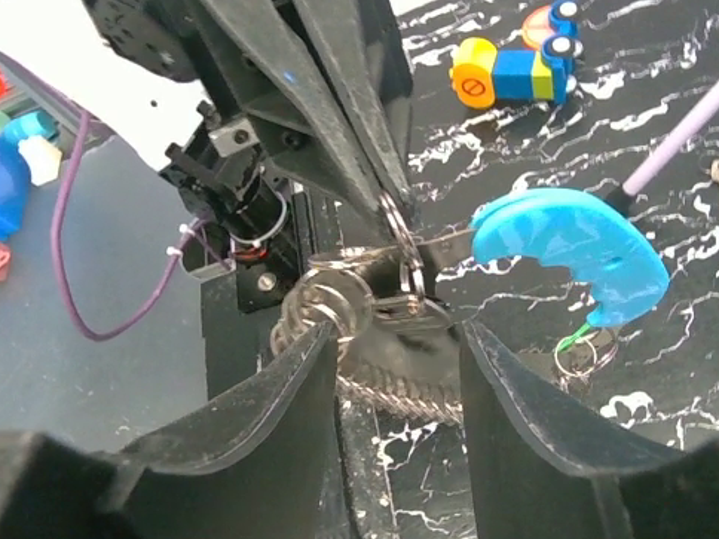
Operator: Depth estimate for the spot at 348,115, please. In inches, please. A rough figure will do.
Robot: Estimated at 6 inches.
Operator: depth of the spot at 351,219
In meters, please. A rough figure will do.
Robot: It's 0.58 meters away.
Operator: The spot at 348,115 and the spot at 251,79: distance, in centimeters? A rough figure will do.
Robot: The distance is about 5 centimeters.
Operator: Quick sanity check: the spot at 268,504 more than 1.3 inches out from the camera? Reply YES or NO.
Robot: YES.
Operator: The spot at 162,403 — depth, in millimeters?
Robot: Depth: 562 millimeters.
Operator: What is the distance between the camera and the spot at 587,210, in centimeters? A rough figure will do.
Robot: Roughly 15 centimeters from the viewpoint.
